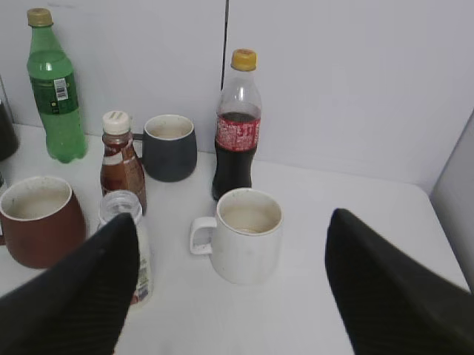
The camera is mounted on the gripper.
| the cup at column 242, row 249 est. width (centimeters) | 10.6 |
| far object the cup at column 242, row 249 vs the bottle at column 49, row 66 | bottle |
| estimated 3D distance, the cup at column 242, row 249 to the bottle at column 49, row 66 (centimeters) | 37.5 |
